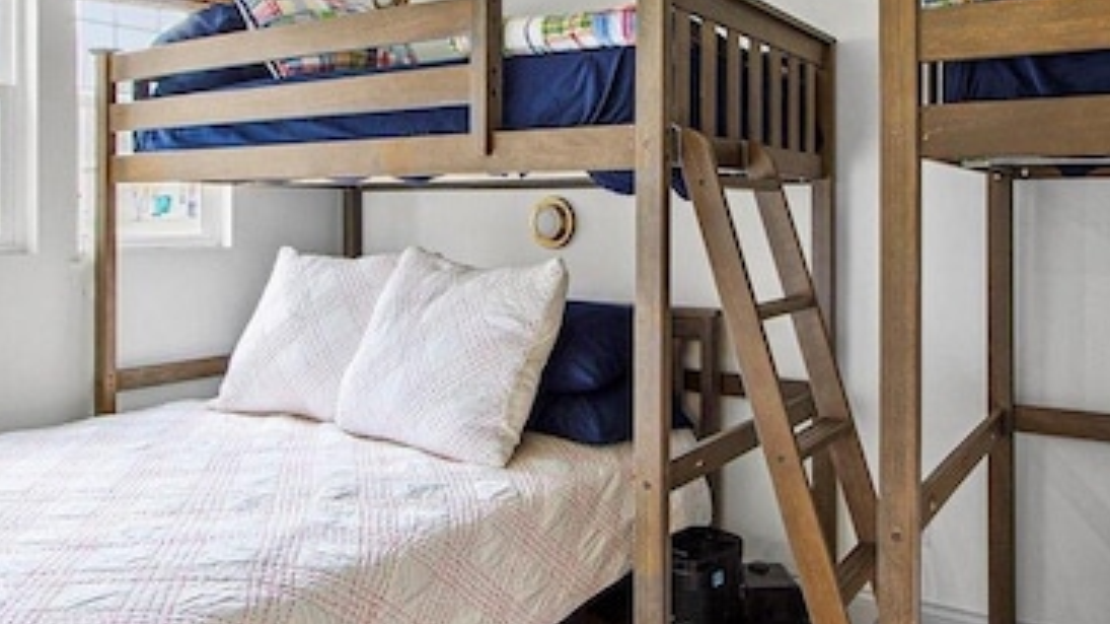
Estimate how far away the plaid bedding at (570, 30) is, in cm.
240.8
